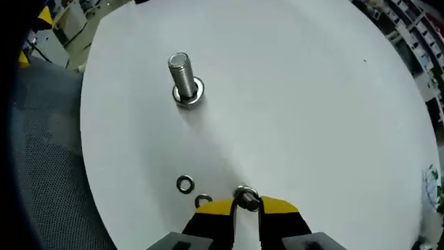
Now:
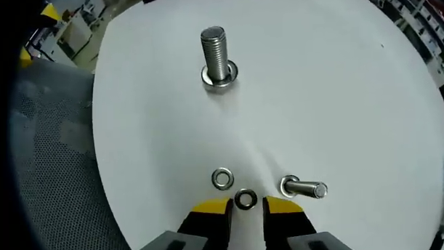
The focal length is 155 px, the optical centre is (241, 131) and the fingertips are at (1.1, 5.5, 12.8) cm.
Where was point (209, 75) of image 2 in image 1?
[179, 93]
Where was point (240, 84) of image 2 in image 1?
[207, 101]
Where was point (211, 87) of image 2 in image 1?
[181, 104]
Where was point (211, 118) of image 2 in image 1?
[179, 131]
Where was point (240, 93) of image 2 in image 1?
[207, 109]
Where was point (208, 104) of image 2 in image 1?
[178, 118]
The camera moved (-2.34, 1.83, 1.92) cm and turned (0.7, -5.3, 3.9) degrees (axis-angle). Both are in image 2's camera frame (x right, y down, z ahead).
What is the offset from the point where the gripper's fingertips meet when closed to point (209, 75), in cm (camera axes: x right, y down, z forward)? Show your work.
Same point in image 1: (179, 93)
Lens distortion: small
With the camera's turn undone = (179, 93) rotated by (-0.7, 5.3, -3.9) degrees = (193, 100)
Disparity in y = 100 - 75 = 25 px
Pixels from centre = 100 - 131 = -31 px
Depth = (focal length * move down - pixels from centre * move ahead) / disparity = (155 * 1.83 - (-31) * 1.92) / 25 = (283.65 - (-59.52)) / 25 = 343.17 / 25 = 13.7 cm
Right of the camera ~ -3.0 cm
Down from the camera ~ -5.3 cm
From the fingertips = (right, down, depth) - fingertips = (-3.0, -5.3, 13.7) - (1.1, 5.5, 12.8) = (-4.1, -10.8, 0.9) cm
Between the fingers? no
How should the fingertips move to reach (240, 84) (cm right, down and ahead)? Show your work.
Same point in image 1: (207, 101)
Lens distortion: small
With the camera's turn undone = (207, 101) rotated by (-0.7, 5.3, -3.9) degrees = (220, 105)
Disparity in y = 105 - 84 = 21 px
Pixels from centre = 105 - 131 = -26 px
Depth = (focal length * move down - pixels from centre * move ahead) / disparity = (155 * 1.83 - (-26) * 1.92) / 21 = (283.65 - (-49.92)) / 21 = 333.57 / 21 = 15.9 cm
Right of the camera = (x - centre x) * depth / focal length = (240 - 241) * 15.9 / 155 = -0.1 cm
Down from the camera = (y - centre y) * depth / focal length = (84 - 131) * 15.9 / 155 = -4.8 cm
From the fingertips = (right, down, depth) - fingertips = (-0.1, -4.8, 15.9) - (1.1, 5.5, 12.8) = (-1.2, -10.3, 3.1) cm
Between the fingers? no
